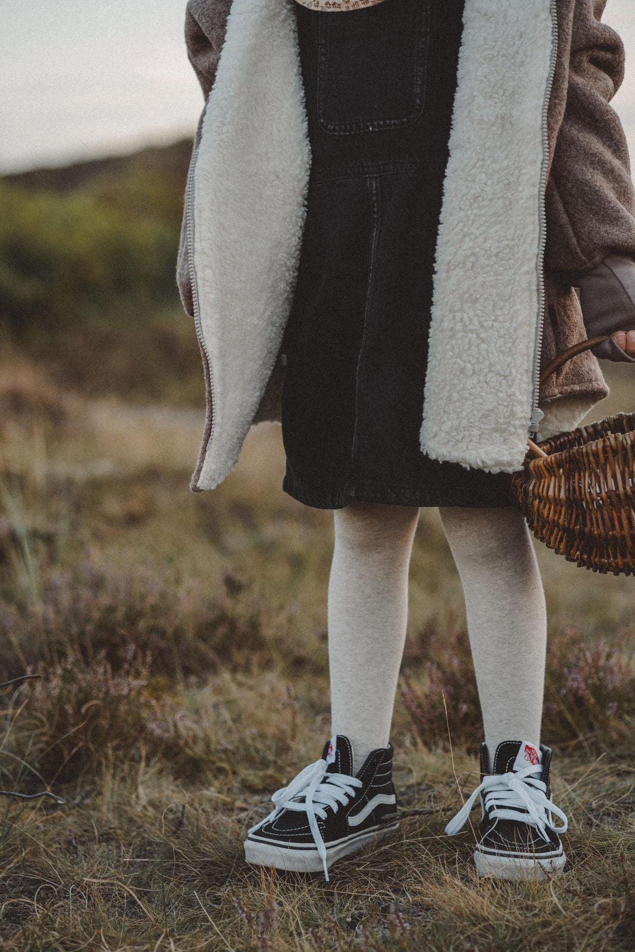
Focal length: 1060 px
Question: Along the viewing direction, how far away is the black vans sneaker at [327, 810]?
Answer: Around 1035 mm.

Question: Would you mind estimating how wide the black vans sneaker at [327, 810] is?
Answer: The black vans sneaker at [327, 810]: about 93 mm.

